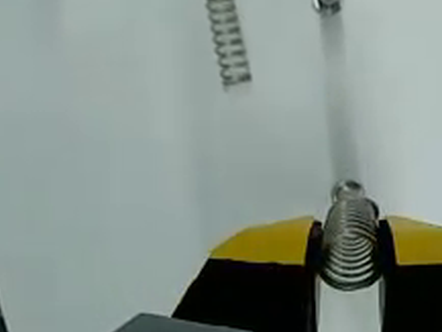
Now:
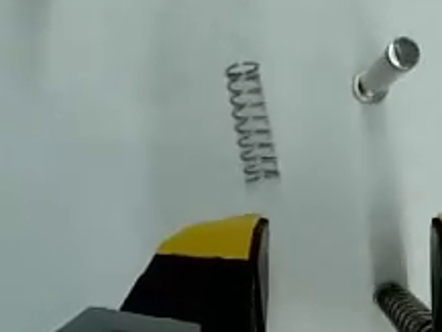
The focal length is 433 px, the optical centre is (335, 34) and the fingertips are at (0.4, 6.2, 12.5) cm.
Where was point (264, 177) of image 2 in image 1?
[239, 81]
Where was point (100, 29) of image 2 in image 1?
out of view
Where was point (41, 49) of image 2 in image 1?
out of view
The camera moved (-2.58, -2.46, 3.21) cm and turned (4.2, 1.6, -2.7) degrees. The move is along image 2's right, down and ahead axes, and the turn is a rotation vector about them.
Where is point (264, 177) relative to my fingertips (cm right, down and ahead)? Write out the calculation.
Match in image 1: (239, 81)
Lens distortion: too large to triangulate
Depth by eye ≈ 17.9 cm
Right of the camera ≈ -3.1 cm
Down from the camera ≈ 6.2 cm
Offset = (right, down, depth) − fingertips = (-3.1, 6.2, 17.9) − (0.4, 6.2, 12.5) = (-3.5, 0.0, 5.4) cm
If I closed now, would that point be between the fingertips? no
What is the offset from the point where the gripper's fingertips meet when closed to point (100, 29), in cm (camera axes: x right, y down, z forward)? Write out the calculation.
Match in image 1: out of view, so can't triangulate
Depth by eye ≈ 19.0 cm
Right of the camera ≈ -11.5 cm
Down from the camera ≈ -0.2 cm
Offset = (right, down, depth) − fingertips = (-11.5, -0.2, 19.0) − (0.4, 6.2, 12.5) = (-11.9, -6.4, 6.5) cm
If I closed now, would that point be between the fingertips? no
